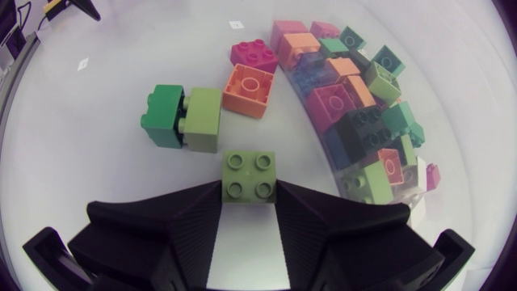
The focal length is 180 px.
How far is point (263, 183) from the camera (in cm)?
10.1
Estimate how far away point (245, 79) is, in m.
0.131
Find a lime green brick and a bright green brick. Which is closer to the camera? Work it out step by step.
Lime green brick: at (381, 80), depth ≈ 6.8 cm
Bright green brick: at (248, 166), depth ≈ 10.5 cm
Compare the depths: 6.8 < 10.5
Closer: lime green brick
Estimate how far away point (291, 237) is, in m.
0.064
